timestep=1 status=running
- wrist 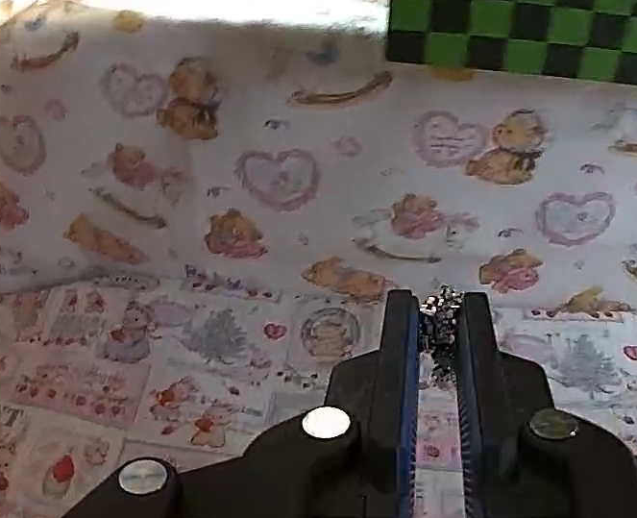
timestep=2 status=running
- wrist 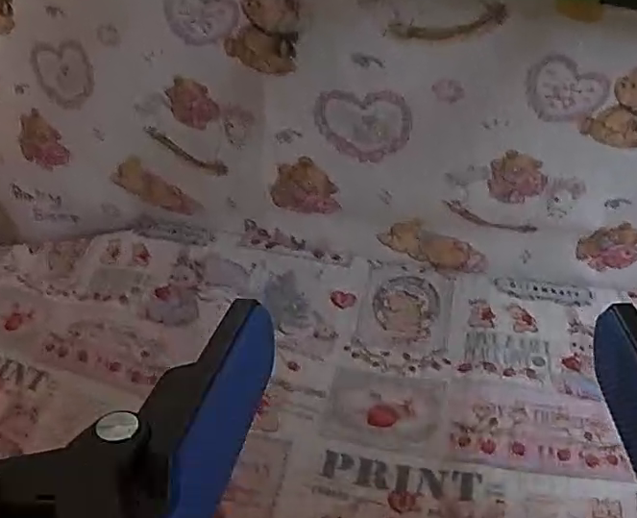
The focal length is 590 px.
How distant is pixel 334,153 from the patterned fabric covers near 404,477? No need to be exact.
Roughly 5 in
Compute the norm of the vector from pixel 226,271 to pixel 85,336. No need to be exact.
Roughly 3 in
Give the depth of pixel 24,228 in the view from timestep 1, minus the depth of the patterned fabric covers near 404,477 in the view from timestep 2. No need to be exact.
4 in
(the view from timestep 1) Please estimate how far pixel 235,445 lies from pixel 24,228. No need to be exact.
Roughly 6 in
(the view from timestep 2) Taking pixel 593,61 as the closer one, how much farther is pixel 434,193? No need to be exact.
Roughly 2 in
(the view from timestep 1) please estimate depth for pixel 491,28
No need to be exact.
Roughly 7 in
